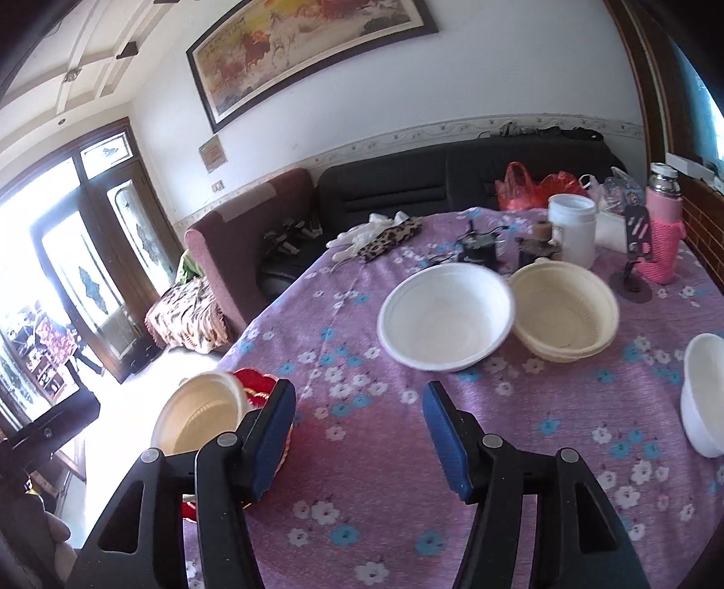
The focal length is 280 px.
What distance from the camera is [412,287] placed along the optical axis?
1.116 feet

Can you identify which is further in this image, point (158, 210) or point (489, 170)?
point (158, 210)

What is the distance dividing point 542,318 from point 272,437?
0.33m

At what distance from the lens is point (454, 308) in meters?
0.34

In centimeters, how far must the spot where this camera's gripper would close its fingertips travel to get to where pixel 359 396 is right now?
18.1

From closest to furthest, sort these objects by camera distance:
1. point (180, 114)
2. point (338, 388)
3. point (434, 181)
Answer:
1. point (338, 388)
2. point (434, 181)
3. point (180, 114)

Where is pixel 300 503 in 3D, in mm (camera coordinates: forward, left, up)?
(213, 54, -178)

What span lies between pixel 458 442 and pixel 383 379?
24.0 centimetres

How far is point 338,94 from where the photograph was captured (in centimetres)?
135.9

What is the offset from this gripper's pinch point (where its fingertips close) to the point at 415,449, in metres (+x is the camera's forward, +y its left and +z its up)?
(0.102, -0.052, -0.089)

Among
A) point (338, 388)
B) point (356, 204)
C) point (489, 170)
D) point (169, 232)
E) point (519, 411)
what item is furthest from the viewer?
point (169, 232)

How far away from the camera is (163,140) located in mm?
1968

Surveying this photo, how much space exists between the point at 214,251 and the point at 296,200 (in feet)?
2.26

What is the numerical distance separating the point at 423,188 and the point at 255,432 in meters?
1.51

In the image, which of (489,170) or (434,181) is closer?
(489,170)

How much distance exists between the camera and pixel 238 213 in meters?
1.28

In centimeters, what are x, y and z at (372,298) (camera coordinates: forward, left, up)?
(45.1, -2.4, 2.2)

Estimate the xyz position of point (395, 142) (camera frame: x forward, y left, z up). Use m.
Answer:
(1.468, -0.234, 1.039)

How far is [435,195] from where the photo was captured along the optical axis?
133.0cm

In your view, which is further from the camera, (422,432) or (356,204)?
(356,204)

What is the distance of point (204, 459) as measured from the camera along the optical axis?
62mm

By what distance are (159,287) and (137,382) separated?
45.61 inches

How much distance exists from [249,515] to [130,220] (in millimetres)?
3331

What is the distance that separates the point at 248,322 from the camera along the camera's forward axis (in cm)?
145.0

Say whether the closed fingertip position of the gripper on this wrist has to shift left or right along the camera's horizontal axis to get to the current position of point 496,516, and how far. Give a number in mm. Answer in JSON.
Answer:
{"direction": "right", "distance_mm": 31}

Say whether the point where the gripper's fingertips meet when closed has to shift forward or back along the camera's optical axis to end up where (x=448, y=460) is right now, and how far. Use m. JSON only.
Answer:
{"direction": "back", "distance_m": 0.051}

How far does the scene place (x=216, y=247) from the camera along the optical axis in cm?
119.9
